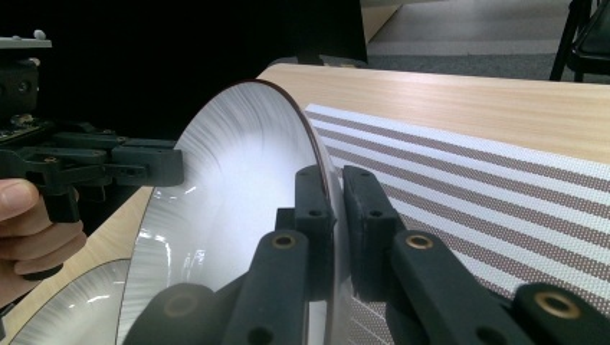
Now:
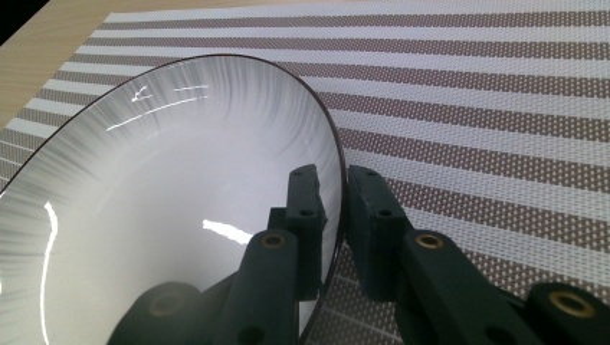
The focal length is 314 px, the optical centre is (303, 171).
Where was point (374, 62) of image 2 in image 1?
[551, 212]
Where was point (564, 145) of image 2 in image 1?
out of view
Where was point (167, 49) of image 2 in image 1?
[362, 150]
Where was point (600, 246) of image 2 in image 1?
out of view
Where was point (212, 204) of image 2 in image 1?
hidden
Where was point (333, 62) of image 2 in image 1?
[512, 202]
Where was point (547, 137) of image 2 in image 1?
out of view
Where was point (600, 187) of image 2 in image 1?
out of view
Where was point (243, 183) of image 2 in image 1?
hidden
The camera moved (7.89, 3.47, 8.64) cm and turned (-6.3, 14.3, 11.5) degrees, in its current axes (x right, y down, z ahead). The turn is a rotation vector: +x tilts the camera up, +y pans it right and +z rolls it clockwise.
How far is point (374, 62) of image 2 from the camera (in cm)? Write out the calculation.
Match in image 1: (551, 212)
Lens distortion: small
Without the rotation = (551, 212) rotated by (6.3, -14.3, -11.5) degrees = (443, 138)
Disparity in y = 138 - 62 = 76 px
Pixels from centre = 138 - 171 = -33 px
Depth = (focal length × move down - pixels from centre × move ahead) / disparity = (314 × 3.47 - (-33) × 8.64) / 76 = (1089.58 - (-285.12)) / 76 = 1374.7 / 76 = 18.1 cm
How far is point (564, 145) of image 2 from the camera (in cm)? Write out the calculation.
Match in image 1: out of view, so can't triangulate
Depth by eye ≈ 12.4 cm
